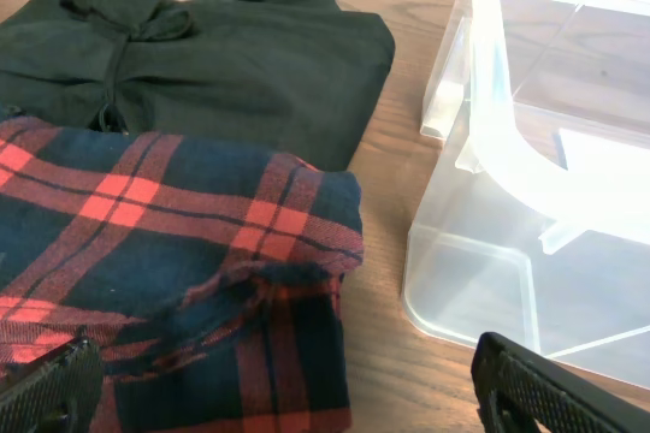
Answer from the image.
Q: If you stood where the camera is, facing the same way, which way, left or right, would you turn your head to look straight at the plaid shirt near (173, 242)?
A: left
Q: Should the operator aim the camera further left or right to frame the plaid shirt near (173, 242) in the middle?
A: left
